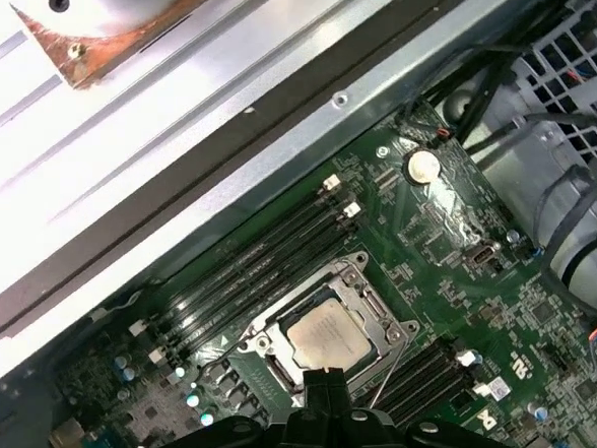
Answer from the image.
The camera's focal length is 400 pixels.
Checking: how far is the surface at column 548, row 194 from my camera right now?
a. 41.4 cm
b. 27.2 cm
b

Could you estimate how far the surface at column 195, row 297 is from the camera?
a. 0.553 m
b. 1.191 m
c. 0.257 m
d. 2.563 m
c

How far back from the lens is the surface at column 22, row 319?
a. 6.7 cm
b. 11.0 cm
b

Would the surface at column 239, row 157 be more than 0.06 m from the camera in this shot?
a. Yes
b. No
a

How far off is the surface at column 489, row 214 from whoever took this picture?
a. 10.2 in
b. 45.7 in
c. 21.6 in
a

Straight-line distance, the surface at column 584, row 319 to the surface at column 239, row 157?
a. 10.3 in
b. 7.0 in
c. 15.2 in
a

